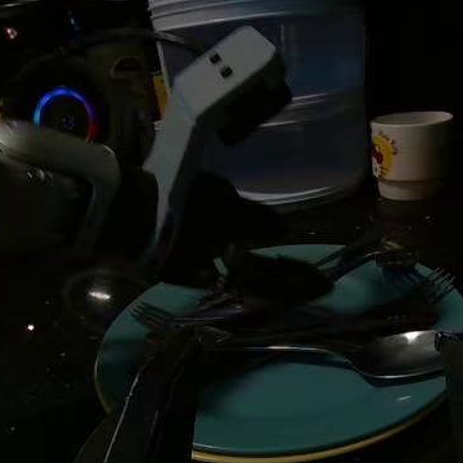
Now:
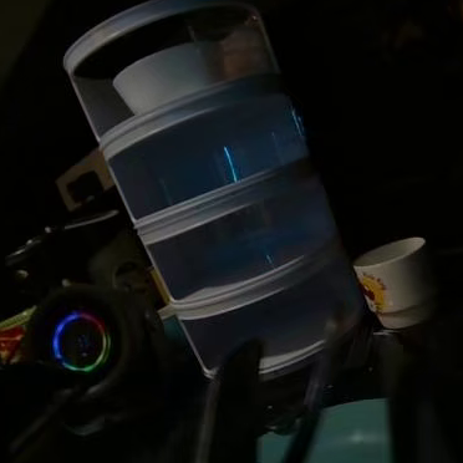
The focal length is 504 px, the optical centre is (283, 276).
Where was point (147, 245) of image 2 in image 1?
[159, 35]
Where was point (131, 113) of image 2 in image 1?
out of view
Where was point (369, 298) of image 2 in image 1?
[376, 160]
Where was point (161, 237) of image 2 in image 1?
[176, 24]
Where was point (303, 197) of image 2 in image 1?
[340, 29]
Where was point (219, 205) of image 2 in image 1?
[249, 5]
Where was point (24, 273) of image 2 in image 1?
[13, 32]
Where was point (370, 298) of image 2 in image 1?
[377, 160]
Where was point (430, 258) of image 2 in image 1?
[449, 138]
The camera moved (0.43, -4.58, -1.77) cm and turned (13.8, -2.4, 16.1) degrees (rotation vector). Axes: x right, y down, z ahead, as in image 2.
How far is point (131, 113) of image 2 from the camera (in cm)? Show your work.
Same point in image 1: out of view, so can't triangulate
Depth ≈ 59.3 cm
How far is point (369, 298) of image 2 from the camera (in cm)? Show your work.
Same point in image 1: (376, 160)
Lens distortion: small
With the camera's turn undone = (376, 160) rotated by (-13.8, 2.4, -16.1) degrees = (376, 258)
Disparity in y = 258 − 298 = -40 px
Pixels from centre = 258 − 276 = -18 px
Depth = (focal length × move down − pixels from centre × move ahead) / disparity = (504 × (-4.58) − (-18) × (-1.77)) / (-40) = (-2308.32 − 31.86) / (-40) = -2340.18 / (-40) = 58.5 cm
